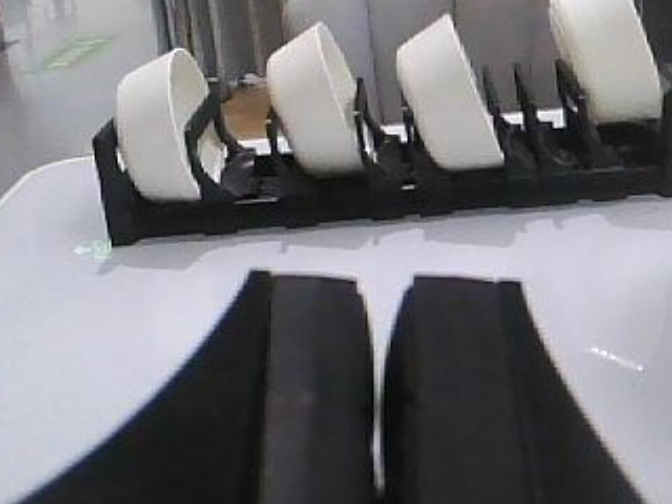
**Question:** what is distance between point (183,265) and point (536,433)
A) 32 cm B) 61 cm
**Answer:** B

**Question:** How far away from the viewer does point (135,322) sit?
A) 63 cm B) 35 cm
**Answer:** A

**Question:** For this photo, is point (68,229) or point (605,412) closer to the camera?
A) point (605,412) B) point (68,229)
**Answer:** A

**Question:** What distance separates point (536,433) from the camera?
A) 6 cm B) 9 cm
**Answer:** B

